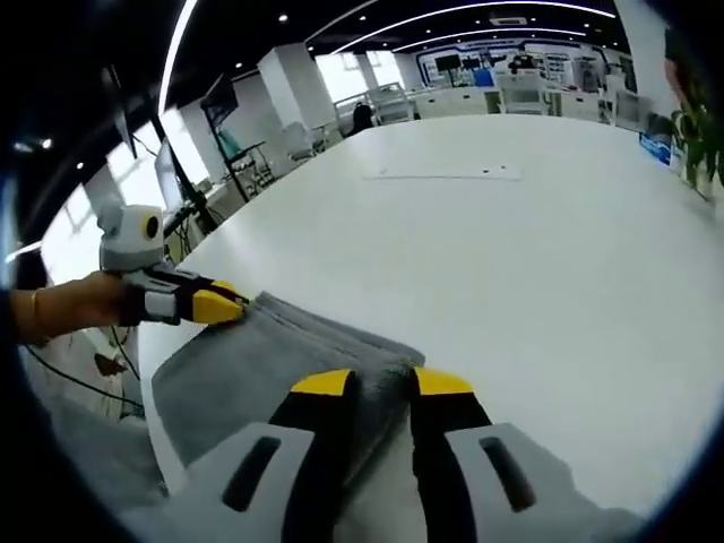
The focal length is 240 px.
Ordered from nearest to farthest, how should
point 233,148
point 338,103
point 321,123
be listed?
point 233,148 < point 338,103 < point 321,123

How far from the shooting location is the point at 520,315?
0.150 m

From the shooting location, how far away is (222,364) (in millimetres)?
153

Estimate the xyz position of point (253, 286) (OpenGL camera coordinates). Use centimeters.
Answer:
(-16.2, -3.2, -29.2)

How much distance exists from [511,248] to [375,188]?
268 mm

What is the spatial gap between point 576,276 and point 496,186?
0.185m

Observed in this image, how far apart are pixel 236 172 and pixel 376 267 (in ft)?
7.450

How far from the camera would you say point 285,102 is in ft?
11.430

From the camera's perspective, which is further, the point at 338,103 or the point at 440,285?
the point at 338,103

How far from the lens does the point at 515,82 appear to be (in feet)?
5.048

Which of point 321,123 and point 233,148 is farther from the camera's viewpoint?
point 321,123

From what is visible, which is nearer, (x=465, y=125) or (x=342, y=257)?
(x=342, y=257)

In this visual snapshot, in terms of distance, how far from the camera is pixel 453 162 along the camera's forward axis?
39.5cm

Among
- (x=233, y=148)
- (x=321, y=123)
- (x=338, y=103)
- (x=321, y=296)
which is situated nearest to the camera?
(x=321, y=296)

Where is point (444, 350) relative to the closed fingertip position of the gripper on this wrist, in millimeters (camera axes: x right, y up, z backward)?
(37, -5, -25)

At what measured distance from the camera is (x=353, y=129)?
250.9cm

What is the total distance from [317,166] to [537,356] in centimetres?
74.1

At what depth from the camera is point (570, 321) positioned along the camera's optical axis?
0.415 ft

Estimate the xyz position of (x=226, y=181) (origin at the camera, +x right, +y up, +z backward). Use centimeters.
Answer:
(-141.2, 78.3, -187.5)

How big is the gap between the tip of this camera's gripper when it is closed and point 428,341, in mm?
45

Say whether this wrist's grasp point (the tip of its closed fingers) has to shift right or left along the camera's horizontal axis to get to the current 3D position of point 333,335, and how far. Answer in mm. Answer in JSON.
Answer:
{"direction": "left", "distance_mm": 41}

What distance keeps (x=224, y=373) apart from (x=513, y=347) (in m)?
0.213

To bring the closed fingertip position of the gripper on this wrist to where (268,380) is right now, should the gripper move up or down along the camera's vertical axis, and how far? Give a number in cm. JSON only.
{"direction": "down", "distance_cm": 2.5}

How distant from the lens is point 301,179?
0.646m

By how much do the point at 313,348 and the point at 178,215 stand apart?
2.372 feet

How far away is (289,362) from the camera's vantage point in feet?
0.484

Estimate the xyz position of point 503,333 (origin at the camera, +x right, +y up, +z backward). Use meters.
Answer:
(0.091, -0.049, -0.145)
